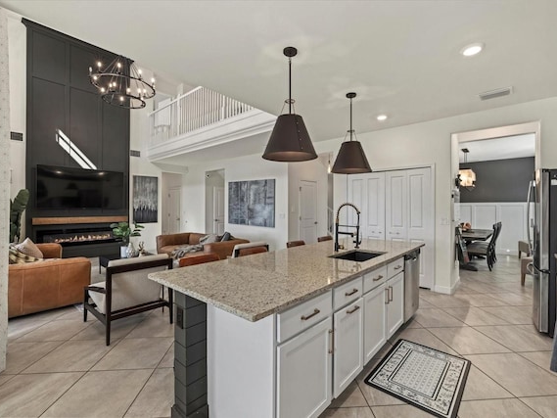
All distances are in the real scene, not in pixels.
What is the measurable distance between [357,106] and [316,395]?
3345 mm

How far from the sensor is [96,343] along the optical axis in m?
2.75

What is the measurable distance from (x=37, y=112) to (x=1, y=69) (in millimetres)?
5306

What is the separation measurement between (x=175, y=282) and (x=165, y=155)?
6524 millimetres

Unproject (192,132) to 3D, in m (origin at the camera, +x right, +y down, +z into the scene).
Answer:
(-1.96, -1.74, 6.33)

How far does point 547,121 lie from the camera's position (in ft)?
11.1

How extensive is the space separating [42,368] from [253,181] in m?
5.25

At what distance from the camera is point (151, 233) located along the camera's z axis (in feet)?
27.4

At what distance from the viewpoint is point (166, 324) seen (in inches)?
125

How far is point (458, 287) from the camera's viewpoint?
4544 millimetres

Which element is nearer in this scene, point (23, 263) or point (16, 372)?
point (16, 372)

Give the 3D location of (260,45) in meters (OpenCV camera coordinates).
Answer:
(-0.14, -1.36, 2.29)

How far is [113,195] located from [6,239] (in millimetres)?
5660

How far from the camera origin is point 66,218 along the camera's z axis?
264 inches

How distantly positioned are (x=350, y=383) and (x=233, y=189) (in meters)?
6.10

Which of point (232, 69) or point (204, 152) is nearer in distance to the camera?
point (232, 69)

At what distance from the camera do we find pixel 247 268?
2092 mm

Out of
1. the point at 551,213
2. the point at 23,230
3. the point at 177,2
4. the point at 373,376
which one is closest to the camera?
the point at 177,2

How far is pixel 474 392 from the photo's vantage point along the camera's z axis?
1.99 m

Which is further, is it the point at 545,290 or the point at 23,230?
the point at 23,230

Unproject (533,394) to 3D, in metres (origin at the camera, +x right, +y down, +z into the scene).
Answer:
(1.84, 1.34, 1.96)

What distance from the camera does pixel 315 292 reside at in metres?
1.54

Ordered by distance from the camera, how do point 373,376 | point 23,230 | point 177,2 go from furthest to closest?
point 23,230
point 373,376
point 177,2
